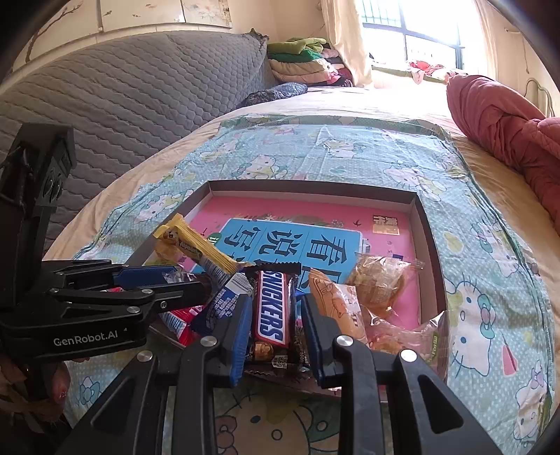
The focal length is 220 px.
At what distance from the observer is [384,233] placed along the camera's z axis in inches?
8.65

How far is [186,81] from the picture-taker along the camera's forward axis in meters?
0.682

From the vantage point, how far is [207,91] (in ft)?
2.643

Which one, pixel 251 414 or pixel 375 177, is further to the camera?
pixel 375 177

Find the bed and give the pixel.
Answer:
[490,217]

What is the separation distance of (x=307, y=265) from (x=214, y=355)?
144 millimetres

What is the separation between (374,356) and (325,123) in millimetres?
610

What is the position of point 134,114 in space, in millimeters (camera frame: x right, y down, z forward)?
(-500, -456, 520)

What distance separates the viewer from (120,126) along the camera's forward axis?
19.04 inches

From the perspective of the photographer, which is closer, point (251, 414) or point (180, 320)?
point (251, 414)

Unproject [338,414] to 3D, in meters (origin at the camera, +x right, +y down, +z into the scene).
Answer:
(0.042, 0.116, 0.109)

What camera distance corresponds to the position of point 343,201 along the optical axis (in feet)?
0.865

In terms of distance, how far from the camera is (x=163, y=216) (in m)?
0.313

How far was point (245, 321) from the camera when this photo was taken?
0.098 m

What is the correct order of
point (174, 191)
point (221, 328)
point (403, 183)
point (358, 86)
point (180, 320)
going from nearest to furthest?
1. point (221, 328)
2. point (180, 320)
3. point (403, 183)
4. point (174, 191)
5. point (358, 86)

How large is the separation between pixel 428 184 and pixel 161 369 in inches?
15.54

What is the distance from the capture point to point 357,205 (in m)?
0.259

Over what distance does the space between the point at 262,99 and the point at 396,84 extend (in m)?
2.024
